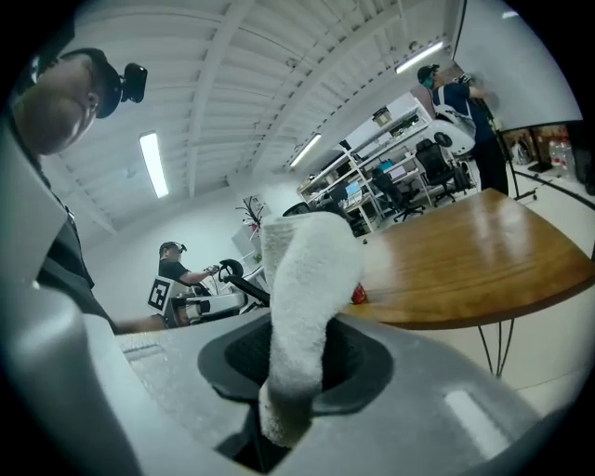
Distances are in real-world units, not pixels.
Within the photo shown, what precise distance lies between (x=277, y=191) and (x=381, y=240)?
3.575 m

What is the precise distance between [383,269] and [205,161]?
3173 millimetres

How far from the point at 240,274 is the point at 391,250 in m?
0.895

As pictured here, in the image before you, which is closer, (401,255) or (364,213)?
(401,255)

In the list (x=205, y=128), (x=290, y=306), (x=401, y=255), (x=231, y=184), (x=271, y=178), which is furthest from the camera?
(x=271, y=178)

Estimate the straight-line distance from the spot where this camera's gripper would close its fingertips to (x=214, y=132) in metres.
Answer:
2.731

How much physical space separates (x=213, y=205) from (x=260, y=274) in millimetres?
1969

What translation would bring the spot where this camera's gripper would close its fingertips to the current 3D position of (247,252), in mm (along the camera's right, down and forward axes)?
(-968, 201, 2451)

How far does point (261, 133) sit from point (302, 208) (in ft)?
7.316

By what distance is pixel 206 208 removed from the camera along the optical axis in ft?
8.696

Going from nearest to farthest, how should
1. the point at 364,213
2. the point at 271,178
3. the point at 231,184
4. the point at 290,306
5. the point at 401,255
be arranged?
the point at 290,306, the point at 401,255, the point at 364,213, the point at 231,184, the point at 271,178

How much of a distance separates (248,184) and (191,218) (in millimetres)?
1622

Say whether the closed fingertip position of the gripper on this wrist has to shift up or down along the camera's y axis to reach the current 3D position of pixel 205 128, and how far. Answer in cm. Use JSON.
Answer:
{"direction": "up", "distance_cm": 170.7}

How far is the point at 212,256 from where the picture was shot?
7.979 ft

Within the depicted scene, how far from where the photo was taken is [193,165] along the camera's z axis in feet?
5.923

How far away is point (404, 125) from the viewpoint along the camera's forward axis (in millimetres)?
2167

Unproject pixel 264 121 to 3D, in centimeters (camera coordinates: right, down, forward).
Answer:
(-63.7, -215.7, 208.8)

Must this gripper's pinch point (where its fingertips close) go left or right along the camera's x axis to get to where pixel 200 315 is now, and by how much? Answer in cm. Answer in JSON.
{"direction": "left", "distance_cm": 16.0}

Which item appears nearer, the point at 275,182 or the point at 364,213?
the point at 364,213

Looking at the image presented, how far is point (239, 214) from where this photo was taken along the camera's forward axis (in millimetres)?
2998

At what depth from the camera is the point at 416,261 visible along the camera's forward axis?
13.74 inches

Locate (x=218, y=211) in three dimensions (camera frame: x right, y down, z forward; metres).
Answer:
(-1.740, -0.597, 2.770)

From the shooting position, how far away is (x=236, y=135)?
81.01 inches

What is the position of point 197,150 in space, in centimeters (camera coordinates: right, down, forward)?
(-149.7, -131.0, 159.4)

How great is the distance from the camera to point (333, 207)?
264.2 centimetres

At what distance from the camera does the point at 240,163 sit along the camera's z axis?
116.12 inches
